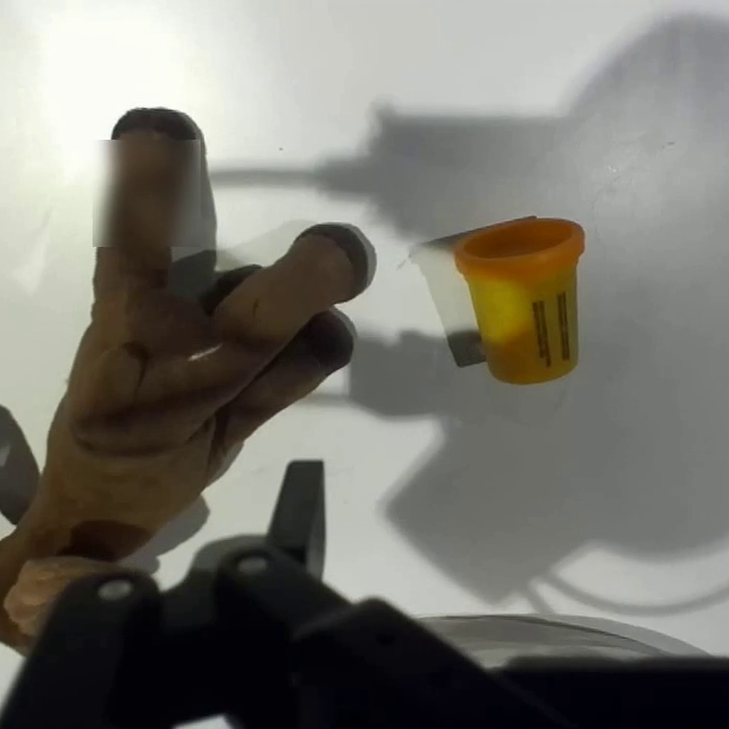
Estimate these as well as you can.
End to end, the orange-yellow tub at [526, 314] spans about 69 millimeters.
From the viewpoint of this photo, the orange-yellow tub at [526, 314] is 296 millimeters away.
The breadth of the orange-yellow tub at [526, 314] is about 40 millimeters.
